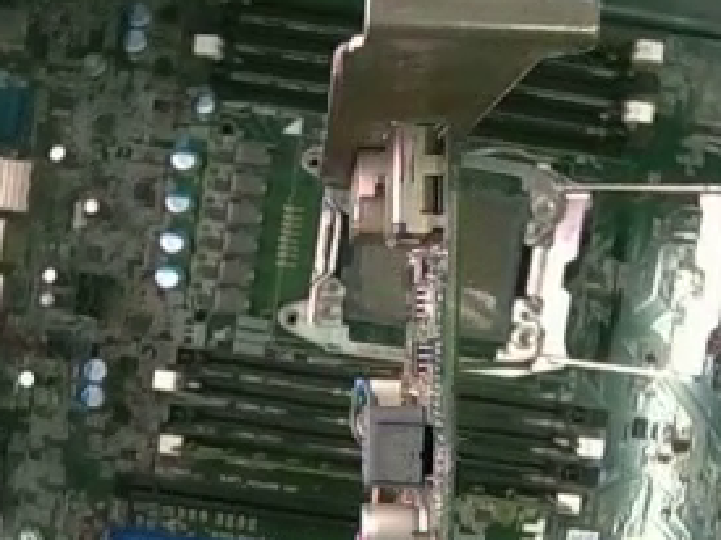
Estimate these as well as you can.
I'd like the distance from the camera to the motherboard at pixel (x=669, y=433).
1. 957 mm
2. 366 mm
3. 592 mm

2. 366 mm

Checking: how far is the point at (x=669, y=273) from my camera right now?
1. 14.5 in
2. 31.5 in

1. 14.5 in

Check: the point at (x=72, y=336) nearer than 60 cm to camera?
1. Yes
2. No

1. Yes

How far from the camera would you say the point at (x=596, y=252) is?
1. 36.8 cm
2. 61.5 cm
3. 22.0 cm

1. 36.8 cm

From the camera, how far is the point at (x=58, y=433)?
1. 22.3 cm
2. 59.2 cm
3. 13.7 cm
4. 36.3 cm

4. 36.3 cm

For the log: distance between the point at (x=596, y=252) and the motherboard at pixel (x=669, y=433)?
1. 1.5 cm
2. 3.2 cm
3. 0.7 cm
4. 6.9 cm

4. 6.9 cm

